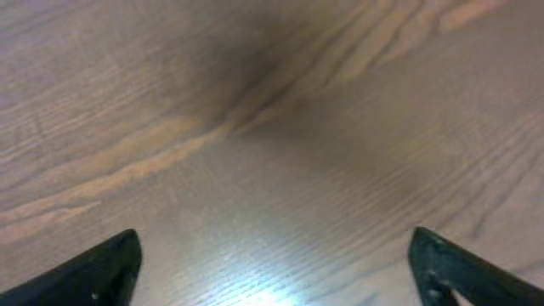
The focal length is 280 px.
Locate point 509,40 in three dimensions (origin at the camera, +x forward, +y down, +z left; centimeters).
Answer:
(26.6, -10.9, -23.4)

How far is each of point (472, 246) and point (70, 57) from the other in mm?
423

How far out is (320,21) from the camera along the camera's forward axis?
274mm

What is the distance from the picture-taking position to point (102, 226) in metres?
0.254

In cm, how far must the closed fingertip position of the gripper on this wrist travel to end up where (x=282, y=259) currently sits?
16.3

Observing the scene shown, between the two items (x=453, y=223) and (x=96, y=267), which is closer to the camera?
(x=96, y=267)

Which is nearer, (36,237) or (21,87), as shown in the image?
(36,237)

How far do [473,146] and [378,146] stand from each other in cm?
8.7

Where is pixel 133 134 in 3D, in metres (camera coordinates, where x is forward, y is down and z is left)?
(0.264, -0.017, 0.130)

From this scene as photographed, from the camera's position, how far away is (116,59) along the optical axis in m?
0.275

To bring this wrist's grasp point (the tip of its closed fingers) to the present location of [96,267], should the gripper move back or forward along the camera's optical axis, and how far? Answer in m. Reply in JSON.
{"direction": "back", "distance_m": 0.022}

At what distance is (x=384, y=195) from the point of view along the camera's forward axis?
25.0 centimetres

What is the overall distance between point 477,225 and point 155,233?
0.291 metres

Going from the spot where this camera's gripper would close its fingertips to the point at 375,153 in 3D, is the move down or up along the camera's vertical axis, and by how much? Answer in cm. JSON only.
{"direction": "up", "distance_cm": 3.4}

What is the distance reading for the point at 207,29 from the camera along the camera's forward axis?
0.276 meters

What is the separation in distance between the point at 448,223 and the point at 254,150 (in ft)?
0.614

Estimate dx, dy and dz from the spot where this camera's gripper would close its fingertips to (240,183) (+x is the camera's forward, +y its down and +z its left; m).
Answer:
(0.161, -0.006, 0.027)

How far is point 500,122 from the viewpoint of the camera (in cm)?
25.5

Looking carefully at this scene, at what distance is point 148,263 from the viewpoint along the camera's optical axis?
9.77 inches

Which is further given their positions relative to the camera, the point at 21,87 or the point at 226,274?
the point at 21,87

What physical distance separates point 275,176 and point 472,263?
0.192m

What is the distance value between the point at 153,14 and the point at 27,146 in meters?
0.180

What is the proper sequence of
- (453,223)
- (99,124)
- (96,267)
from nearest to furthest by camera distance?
(96,267), (453,223), (99,124)

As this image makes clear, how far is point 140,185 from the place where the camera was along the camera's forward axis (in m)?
0.258

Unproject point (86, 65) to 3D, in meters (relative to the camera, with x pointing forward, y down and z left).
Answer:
(0.276, -0.088, 0.185)

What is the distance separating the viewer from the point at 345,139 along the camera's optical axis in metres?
0.258

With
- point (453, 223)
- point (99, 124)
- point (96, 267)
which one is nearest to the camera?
point (96, 267)
